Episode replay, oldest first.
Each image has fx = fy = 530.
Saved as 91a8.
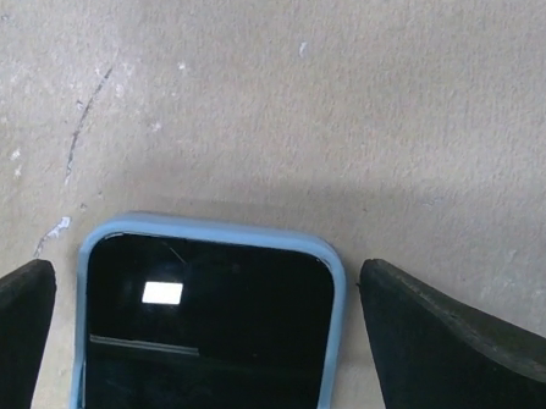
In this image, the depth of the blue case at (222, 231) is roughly 14.4 cm.
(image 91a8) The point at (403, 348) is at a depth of 12.0 cm.
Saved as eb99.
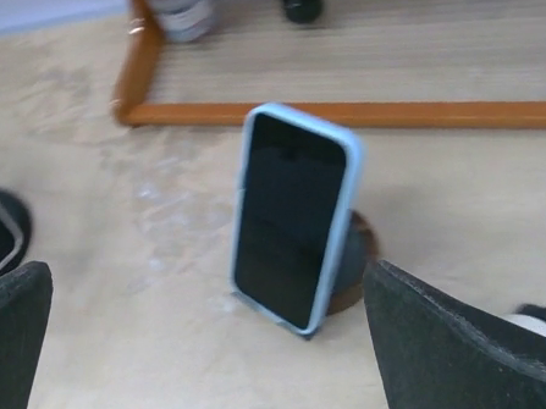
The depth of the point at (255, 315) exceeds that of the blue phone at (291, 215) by 6.8 cm.
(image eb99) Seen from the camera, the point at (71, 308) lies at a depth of 43.3 cm.
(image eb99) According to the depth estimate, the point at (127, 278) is 43.5 cm from the camera.
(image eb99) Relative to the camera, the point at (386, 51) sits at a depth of 49.1 cm.
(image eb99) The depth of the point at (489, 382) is 8.6 cm.
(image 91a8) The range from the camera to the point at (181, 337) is 14.9 cm.
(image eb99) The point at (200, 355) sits 39.4 cm from the camera.
